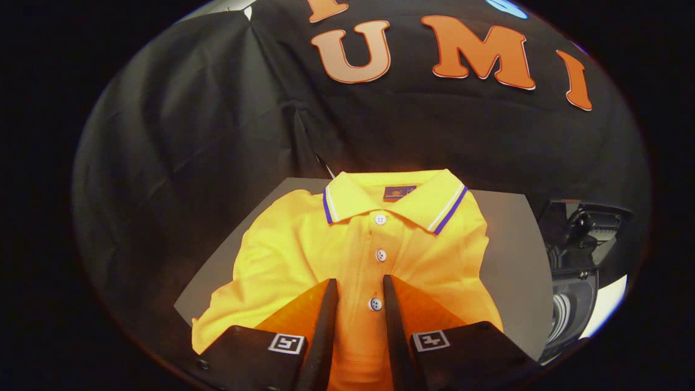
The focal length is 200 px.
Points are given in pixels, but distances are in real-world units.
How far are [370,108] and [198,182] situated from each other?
74.2 cm

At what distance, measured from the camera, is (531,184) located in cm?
57.2

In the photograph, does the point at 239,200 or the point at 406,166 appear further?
the point at 406,166

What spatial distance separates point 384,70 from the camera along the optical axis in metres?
0.604

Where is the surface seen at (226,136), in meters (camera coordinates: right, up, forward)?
(-0.467, 0.261, 0.639)

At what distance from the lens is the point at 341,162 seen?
103.5 cm

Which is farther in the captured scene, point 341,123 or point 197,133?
point 341,123

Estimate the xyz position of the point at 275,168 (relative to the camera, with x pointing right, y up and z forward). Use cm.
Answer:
(-32.3, 14.0, 86.0)

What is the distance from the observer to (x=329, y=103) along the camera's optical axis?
836 millimetres

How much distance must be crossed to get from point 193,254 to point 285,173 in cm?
57.9

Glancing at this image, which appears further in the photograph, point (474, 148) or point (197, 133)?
point (474, 148)

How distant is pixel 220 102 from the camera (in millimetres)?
580

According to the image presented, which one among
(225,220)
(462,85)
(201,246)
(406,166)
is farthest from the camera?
(406,166)

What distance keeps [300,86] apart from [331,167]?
513 mm

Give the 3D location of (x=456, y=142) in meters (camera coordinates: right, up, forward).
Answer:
(0.419, 0.244, 0.676)

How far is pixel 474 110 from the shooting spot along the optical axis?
0.545 m

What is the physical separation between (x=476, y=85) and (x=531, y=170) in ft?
1.428

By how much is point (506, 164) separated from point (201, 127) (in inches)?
45.84

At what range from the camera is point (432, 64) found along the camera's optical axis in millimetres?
502

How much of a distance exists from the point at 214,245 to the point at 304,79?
90.3 centimetres

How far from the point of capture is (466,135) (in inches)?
24.94

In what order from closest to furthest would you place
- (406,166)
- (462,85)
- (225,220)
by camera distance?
1. (462,85)
2. (225,220)
3. (406,166)

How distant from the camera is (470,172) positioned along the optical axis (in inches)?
28.50
